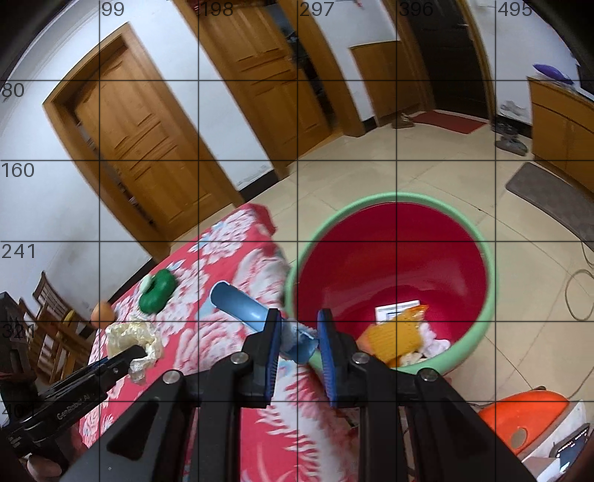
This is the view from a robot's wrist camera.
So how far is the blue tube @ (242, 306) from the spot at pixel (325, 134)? 2.48 metres
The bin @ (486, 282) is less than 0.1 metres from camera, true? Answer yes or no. No
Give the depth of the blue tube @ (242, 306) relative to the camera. 0.13 metres
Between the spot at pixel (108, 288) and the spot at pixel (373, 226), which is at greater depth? The spot at pixel (108, 288)
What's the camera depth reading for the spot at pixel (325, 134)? 2.18 metres
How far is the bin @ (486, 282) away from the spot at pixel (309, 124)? 2.36 metres
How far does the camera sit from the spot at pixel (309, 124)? 2.06 metres
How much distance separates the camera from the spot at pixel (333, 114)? 2.24 metres
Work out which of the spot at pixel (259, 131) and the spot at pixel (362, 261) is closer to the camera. The spot at pixel (362, 261)
